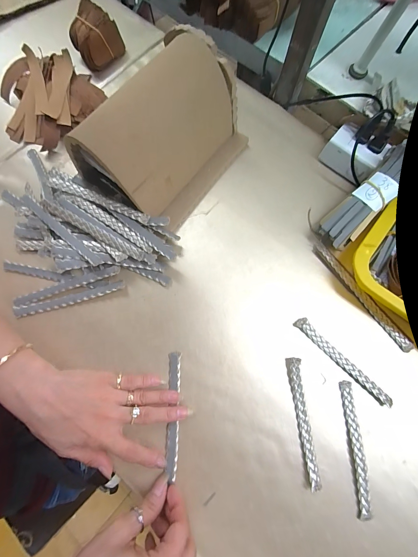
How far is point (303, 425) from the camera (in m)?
0.283
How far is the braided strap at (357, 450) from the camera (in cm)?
28.3
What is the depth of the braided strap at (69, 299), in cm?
32.0
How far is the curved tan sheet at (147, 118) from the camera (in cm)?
31.8
